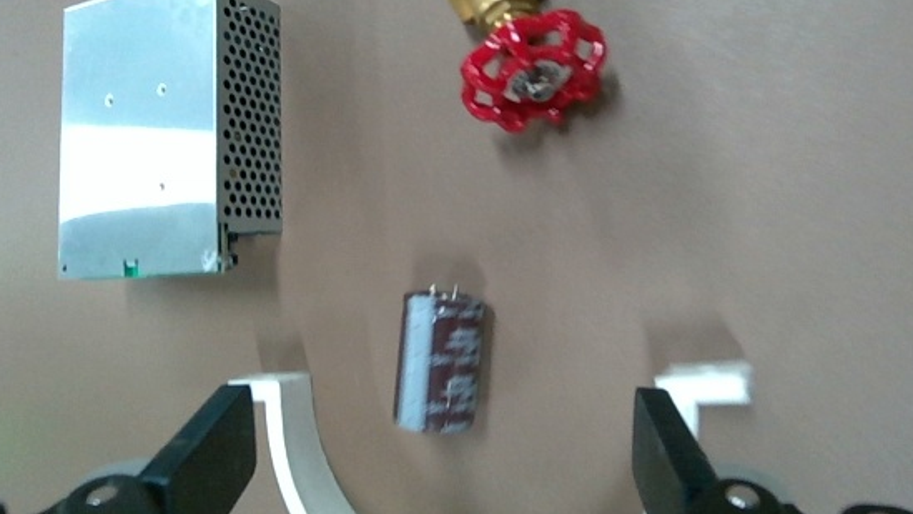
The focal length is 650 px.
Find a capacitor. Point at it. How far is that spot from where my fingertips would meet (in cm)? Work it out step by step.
Where the fingertips would meet: at (443, 422), depth: about 16.4 cm
Capacitor: at (444, 360), depth: about 23.4 cm
Ahead = object depth - fingertip depth = 23.4 - 16.4 = 7.0 cm
Right of the fingertips: about -0.4 cm
Down from the fingertips: about 0.4 cm
Total distance = sqrt(ahead^2 + right^2 + down^2) = sqrt(7.0^2 + (-0.4)^2 + 0.4^2) = 7.0 cm
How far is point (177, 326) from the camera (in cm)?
30.9
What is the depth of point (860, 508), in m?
0.10
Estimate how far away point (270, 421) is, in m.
0.25
